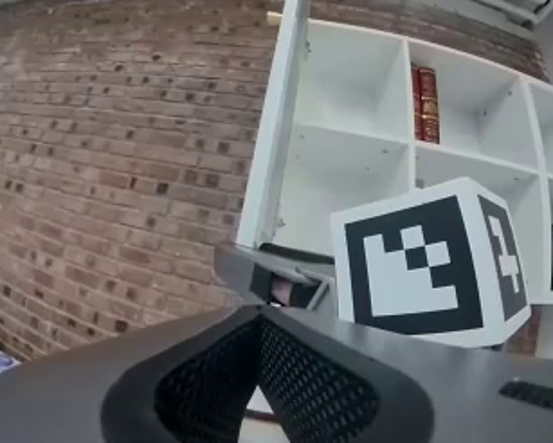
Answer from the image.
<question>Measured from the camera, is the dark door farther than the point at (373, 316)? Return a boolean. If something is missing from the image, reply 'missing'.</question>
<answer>missing</answer>
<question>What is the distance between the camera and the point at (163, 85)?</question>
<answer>around 90.4 centimetres</answer>
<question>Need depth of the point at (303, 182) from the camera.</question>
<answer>around 76.1 centimetres</answer>
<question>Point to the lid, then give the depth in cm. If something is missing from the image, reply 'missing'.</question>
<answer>missing</answer>
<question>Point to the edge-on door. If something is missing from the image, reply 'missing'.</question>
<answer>(281, 125)</answer>
